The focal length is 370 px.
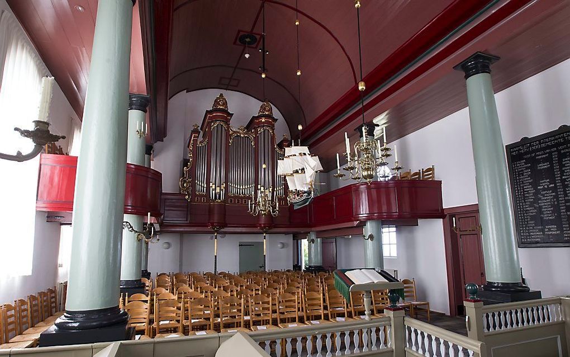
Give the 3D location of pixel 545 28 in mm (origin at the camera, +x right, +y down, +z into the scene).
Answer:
(4263, -2459, 5988)

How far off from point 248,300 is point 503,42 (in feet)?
21.0

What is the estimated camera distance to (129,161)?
25.8ft

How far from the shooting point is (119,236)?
158 inches

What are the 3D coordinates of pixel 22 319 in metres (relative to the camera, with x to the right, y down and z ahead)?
(-4.30, 2.31, 5.98)

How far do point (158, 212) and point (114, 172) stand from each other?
407cm

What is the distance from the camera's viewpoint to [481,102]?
6.58 meters

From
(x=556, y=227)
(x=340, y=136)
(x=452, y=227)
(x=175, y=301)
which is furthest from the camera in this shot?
(x=340, y=136)

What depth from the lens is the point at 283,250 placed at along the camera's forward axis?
54.3 ft

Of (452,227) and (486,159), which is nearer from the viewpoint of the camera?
(486,159)

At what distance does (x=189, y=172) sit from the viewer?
42.8ft

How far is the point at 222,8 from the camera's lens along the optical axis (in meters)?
10.4

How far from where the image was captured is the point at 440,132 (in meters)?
10.1

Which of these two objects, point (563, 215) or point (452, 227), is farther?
point (452, 227)

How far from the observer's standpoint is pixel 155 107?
10164 millimetres

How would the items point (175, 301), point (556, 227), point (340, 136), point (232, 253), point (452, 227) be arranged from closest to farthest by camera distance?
point (175, 301) → point (556, 227) → point (452, 227) → point (340, 136) → point (232, 253)

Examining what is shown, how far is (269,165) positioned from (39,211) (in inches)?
310

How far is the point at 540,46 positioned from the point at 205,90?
12.4 metres

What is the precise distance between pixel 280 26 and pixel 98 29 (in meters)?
7.73

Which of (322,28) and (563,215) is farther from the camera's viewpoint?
(322,28)

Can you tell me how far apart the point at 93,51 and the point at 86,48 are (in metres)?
3.33

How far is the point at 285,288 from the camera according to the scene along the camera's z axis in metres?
8.11

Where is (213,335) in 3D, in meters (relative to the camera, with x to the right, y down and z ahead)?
(-0.65, 1.43, 3.34)
